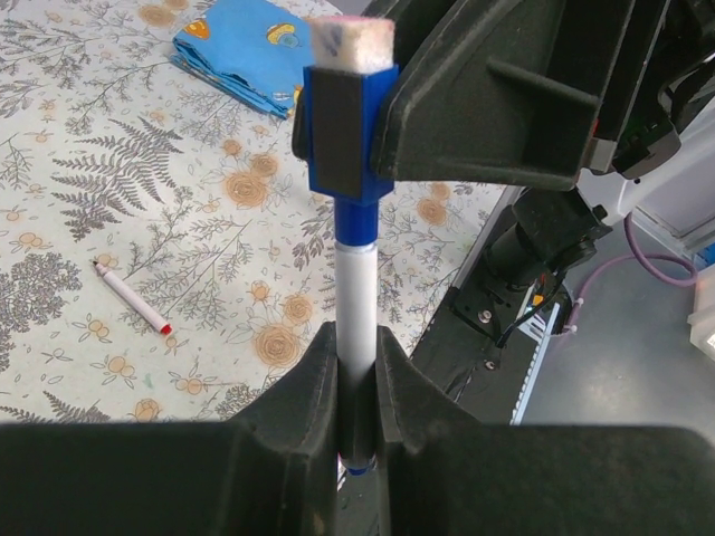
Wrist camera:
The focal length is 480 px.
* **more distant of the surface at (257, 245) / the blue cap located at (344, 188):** the surface at (257, 245)
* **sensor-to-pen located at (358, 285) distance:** 10 centimeters
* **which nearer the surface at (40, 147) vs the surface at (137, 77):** the surface at (40, 147)
